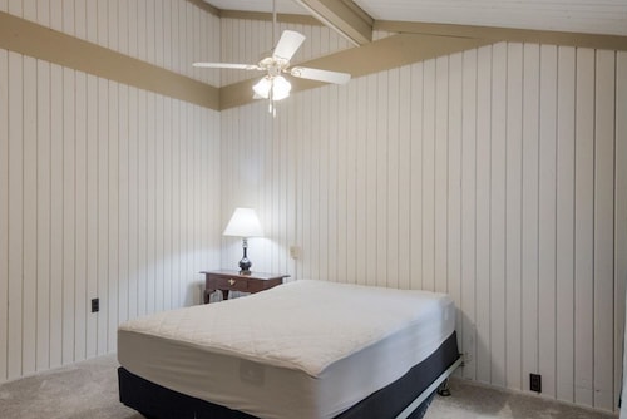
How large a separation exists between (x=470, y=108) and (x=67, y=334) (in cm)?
350

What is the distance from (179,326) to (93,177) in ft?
6.37

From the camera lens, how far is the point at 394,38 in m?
3.47

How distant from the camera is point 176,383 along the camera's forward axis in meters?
1.98

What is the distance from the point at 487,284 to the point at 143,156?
3.07 metres

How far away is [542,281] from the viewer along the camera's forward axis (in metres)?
2.86

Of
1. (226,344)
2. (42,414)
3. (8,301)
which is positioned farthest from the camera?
(8,301)

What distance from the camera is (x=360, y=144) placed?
3642 mm

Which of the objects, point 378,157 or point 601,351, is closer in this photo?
point 601,351

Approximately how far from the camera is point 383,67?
3.52 m

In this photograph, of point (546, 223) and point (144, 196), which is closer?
point (546, 223)

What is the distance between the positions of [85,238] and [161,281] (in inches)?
34.5

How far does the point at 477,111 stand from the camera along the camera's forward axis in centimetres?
312

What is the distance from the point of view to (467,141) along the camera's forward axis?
10.3 feet

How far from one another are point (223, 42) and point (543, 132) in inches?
133

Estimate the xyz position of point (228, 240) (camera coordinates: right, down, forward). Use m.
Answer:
(-0.94, 0.34, 4.59)

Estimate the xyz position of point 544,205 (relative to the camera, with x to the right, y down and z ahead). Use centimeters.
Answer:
(148, -2, 286)

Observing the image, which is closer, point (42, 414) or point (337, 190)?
point (42, 414)

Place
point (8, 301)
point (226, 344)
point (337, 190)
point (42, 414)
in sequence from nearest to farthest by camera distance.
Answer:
point (226, 344) < point (42, 414) < point (8, 301) < point (337, 190)

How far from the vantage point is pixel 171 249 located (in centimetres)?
407

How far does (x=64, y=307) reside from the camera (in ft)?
10.4

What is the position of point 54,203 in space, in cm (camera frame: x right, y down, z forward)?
(-200, -4, 312)

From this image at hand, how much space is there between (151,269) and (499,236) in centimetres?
296
